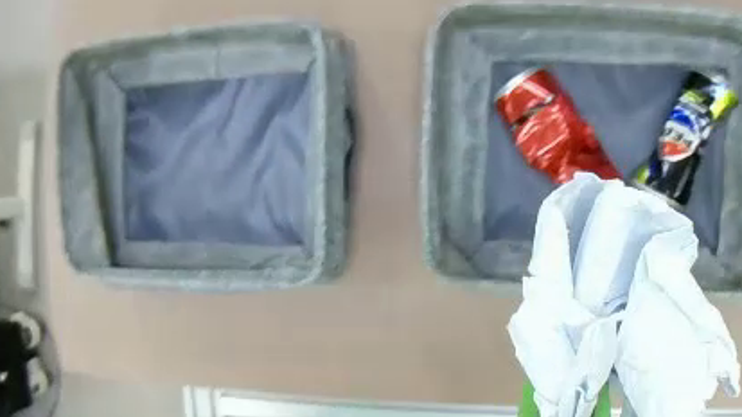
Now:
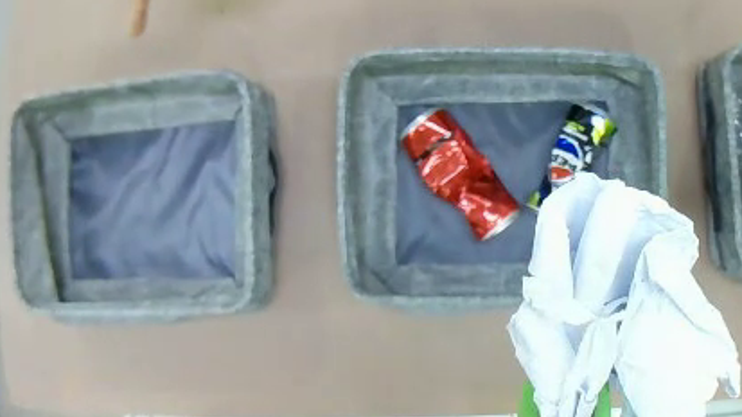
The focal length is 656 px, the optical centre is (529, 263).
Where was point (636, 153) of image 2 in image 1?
out of view
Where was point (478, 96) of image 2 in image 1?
[583, 55]
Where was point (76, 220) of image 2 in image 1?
[131, 175]
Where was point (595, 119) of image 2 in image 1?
[715, 89]
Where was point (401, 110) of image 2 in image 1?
[496, 68]
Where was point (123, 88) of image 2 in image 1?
[182, 36]
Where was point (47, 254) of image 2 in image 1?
[99, 214]
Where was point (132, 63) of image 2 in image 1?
[194, 8]
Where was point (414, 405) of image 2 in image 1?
[494, 392]
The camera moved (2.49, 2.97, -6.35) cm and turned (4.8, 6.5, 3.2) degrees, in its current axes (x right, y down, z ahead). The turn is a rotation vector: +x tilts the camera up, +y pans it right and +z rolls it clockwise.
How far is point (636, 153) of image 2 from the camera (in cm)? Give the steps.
Match in image 1: out of view, so can't triangulate
Estimated depth ≈ 62.3 cm
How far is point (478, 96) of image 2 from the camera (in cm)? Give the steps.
Match in image 1: (583, 55)
Lens distortion: too large to triangulate
Estimated depth ≈ 62.5 cm
